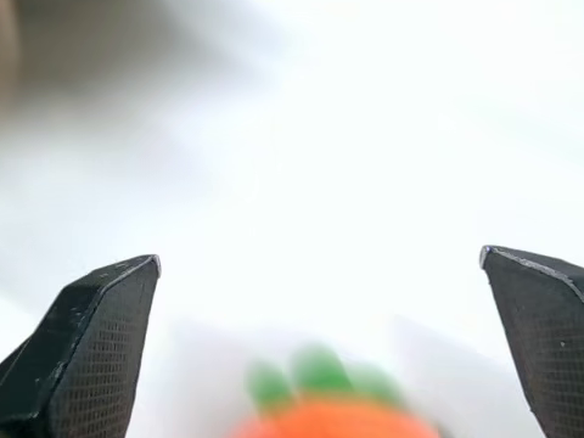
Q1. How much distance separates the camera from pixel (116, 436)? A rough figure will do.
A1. about 3 in

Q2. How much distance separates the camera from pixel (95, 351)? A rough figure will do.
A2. about 3 in

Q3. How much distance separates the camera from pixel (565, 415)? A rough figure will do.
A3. about 3 in

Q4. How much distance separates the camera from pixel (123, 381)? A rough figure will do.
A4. about 3 in

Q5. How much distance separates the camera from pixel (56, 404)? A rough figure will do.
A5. about 2 in

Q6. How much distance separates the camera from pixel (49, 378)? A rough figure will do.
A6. about 2 in

